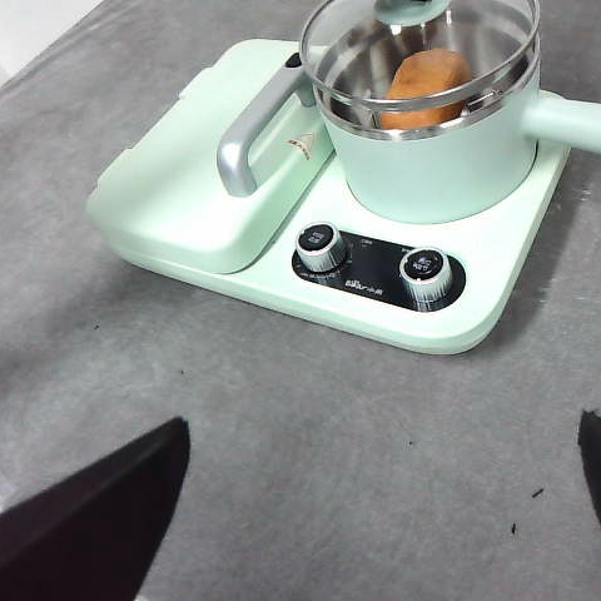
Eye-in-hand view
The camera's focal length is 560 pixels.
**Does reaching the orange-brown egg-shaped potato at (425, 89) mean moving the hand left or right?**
right

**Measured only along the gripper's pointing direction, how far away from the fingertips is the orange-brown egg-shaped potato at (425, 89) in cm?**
29

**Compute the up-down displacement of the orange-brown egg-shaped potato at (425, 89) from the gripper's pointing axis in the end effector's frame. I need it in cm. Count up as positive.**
+7

